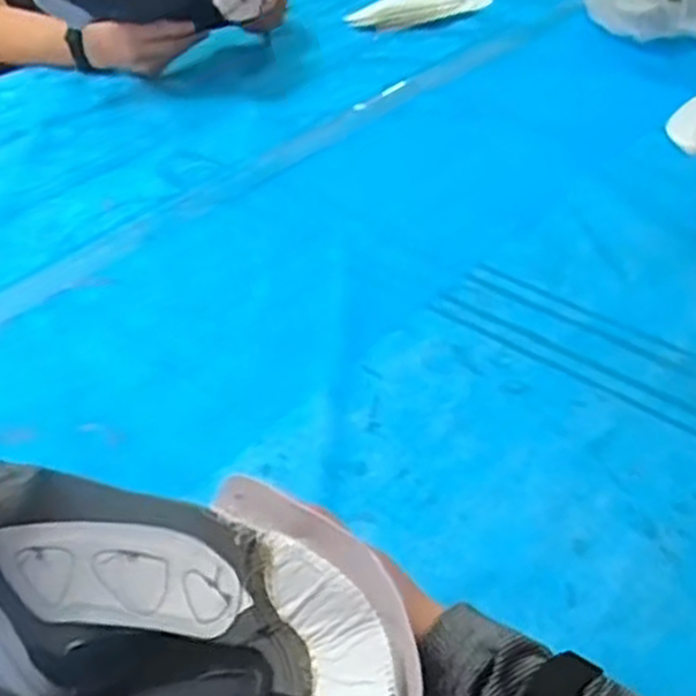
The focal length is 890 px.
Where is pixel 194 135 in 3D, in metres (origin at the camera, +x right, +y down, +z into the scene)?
(-0.173, -0.242, 1.056)

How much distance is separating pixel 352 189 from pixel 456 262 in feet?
0.58

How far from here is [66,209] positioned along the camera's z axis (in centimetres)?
95.1

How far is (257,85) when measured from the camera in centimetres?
117.4

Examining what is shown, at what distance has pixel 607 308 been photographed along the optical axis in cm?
74.0

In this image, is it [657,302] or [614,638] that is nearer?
[614,638]

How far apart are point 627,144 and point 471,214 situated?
0.21m

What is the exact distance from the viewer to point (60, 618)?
49.1cm

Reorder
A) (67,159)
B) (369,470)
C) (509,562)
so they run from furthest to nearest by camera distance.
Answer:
(67,159) → (369,470) → (509,562)

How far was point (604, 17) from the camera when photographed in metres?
1.22

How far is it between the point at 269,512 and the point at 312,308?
0.33m

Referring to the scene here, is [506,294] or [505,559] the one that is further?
[506,294]

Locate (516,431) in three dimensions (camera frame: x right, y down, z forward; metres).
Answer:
(0.125, 0.062, 0.646)

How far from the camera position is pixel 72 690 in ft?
1.61

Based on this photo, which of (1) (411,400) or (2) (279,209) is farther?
(2) (279,209)

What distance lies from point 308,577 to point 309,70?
89.6cm

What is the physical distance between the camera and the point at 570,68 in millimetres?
1094

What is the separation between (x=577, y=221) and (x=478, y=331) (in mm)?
188

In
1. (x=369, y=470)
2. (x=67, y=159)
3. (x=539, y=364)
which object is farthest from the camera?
(x=67, y=159)

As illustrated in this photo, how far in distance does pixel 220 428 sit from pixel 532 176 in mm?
446

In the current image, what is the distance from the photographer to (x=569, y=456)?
623 millimetres

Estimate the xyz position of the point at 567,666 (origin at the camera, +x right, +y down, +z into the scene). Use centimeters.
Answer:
(11.2, 16.3, 43.5)

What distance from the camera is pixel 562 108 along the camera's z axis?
1.03m
